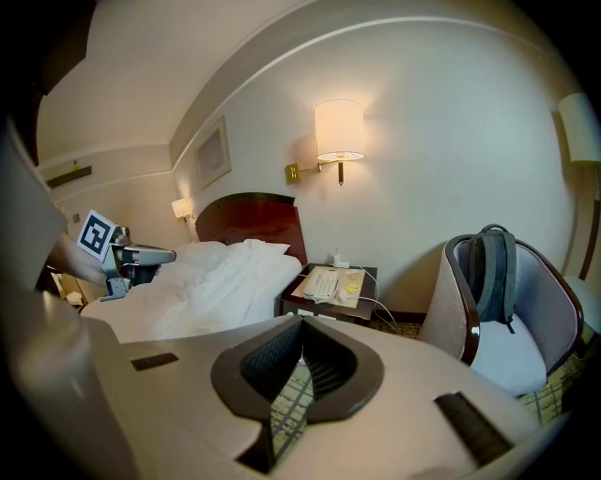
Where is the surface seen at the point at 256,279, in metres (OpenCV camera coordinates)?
(-0.255, 0.211, 0.795)

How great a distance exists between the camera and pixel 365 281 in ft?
2.500

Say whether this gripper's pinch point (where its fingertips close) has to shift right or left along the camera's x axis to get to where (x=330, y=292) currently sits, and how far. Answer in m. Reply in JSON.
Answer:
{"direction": "right", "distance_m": 0.155}

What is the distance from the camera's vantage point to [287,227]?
1.114 m

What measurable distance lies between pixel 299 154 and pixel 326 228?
1.797 feet

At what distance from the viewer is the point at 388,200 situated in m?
0.723

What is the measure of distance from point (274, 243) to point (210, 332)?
0.858 metres

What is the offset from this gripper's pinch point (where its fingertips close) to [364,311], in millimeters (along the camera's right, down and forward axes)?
(291, 249, 458)

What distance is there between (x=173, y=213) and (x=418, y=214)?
3.628 meters

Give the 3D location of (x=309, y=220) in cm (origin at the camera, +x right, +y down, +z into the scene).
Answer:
(6.4, -16.6, 102.2)

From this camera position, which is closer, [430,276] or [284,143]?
[430,276]

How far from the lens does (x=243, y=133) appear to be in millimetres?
1024

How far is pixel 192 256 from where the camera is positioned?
1.264 m

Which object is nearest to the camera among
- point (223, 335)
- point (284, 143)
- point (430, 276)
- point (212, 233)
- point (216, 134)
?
point (223, 335)

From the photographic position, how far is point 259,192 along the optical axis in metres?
1.153

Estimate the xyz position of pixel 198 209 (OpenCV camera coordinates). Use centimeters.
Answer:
(-154.3, -51.8, 185.8)

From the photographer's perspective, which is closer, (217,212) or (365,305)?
(365,305)

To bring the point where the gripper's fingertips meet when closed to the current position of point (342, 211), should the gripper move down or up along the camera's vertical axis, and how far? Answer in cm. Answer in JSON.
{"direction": "up", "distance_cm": 26.0}

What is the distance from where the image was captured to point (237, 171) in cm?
120.0

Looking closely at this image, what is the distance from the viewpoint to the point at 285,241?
1173 mm

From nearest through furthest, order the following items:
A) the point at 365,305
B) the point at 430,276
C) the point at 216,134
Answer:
the point at 365,305
the point at 430,276
the point at 216,134

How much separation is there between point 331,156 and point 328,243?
572 mm

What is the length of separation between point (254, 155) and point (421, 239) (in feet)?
4.476

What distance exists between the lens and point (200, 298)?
23.74 inches

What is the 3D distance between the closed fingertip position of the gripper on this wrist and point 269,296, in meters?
0.752

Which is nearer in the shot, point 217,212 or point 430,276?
point 430,276

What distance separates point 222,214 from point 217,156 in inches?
25.93
